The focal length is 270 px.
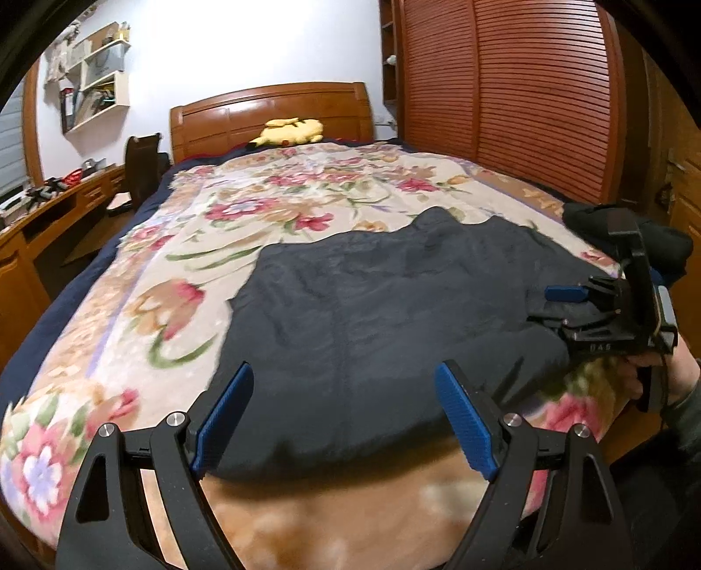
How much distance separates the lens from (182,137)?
1326 millimetres

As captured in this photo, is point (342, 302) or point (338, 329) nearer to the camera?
point (338, 329)

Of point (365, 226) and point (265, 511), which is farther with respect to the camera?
point (365, 226)

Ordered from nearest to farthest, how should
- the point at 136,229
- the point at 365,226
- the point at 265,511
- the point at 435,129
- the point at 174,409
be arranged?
the point at 265,511, the point at 174,409, the point at 365,226, the point at 136,229, the point at 435,129

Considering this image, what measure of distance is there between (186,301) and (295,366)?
24.6 cm

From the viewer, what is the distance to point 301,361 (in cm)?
18.7

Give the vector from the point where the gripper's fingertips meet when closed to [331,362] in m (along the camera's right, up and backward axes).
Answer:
(-0.008, -0.012, -0.053)

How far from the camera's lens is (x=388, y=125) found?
5.884 ft

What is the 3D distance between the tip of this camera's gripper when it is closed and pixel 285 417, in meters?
0.054

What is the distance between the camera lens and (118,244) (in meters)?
0.564

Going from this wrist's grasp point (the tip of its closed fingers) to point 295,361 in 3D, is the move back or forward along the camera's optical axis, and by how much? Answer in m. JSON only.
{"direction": "forward", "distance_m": 0.057}

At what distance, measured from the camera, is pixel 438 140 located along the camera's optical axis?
1229mm

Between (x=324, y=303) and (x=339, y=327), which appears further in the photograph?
(x=324, y=303)

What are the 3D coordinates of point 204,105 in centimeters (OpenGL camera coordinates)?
(-91.6, 125.2, -128.8)

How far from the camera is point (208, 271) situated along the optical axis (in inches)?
15.84

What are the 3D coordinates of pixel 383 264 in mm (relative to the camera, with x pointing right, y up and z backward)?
(48, 37, -323)

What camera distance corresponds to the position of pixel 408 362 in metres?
0.174

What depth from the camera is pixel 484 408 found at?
0.243ft

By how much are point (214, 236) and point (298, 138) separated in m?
1.194

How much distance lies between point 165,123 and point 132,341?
6.082 ft

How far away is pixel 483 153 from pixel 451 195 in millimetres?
578

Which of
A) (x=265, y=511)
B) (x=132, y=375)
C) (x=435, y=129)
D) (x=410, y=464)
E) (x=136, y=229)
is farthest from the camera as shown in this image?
(x=435, y=129)

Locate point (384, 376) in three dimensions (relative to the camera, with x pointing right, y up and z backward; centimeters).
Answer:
(2.6, -5.2, -16.5)

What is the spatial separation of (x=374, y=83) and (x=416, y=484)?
224.4cm

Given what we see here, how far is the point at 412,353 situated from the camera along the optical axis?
0.181 meters

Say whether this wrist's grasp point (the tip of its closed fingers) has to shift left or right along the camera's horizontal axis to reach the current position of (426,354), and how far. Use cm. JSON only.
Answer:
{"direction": "right", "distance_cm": 5.8}

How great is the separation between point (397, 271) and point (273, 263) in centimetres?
14.8
